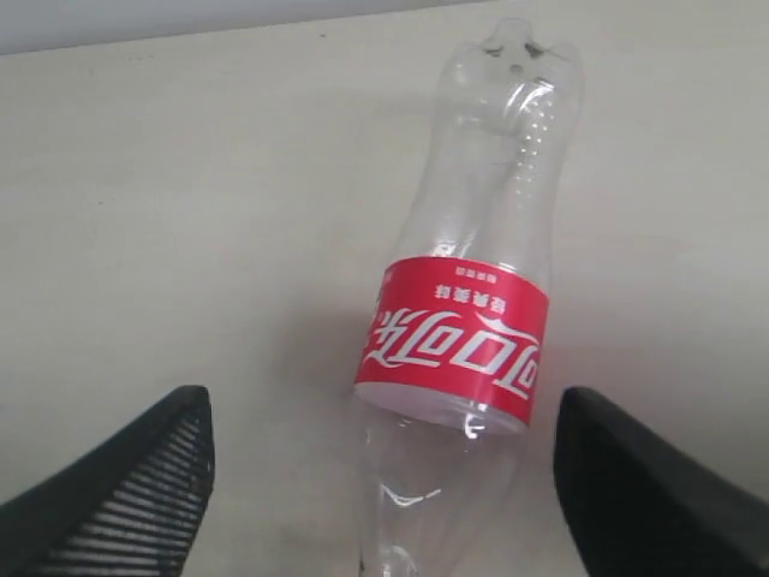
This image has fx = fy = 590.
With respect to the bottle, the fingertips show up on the left side of the frame.
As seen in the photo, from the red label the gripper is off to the left.
